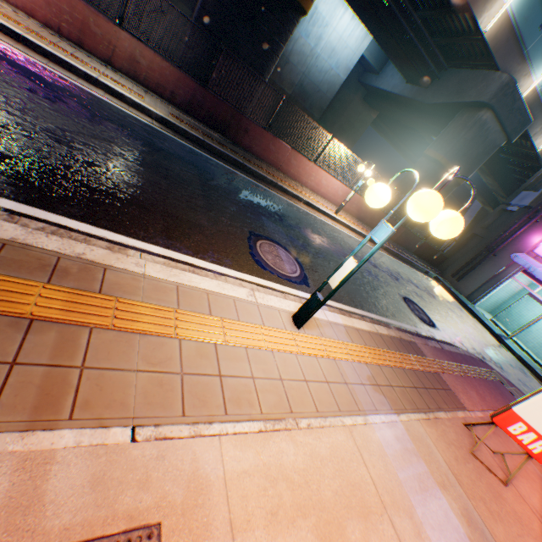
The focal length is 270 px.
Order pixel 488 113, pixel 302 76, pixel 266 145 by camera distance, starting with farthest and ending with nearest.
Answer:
1. pixel 302 76
2. pixel 488 113
3. pixel 266 145

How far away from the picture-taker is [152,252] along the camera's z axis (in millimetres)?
3334

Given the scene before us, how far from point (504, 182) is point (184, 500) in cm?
3238

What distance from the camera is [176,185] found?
16.9 ft

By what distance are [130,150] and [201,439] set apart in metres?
5.21

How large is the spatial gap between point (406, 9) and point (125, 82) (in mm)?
14466

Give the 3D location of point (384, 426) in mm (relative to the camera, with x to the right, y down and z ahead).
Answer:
(1318, 1798, 3135)

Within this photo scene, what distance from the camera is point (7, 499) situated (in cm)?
122

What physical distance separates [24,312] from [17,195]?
1.73 metres

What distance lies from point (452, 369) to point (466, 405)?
3.48 feet

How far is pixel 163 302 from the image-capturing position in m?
2.57

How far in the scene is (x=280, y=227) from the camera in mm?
6898

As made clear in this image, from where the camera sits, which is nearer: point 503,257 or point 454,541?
point 454,541

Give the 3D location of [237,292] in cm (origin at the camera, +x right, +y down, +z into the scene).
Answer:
(-42, 27, 338)

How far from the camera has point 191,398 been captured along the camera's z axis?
2.05m

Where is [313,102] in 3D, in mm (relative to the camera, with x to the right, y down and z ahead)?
(3220, -12722, 20406)

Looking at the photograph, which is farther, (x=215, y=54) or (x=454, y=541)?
(x=215, y=54)

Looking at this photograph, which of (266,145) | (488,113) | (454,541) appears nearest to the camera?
(454,541)

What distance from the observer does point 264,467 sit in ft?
6.53

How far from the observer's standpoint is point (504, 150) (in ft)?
69.7

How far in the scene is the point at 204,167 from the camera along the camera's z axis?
6.90 metres

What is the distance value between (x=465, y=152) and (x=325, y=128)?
12.3 meters

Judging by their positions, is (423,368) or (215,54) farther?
(215,54)
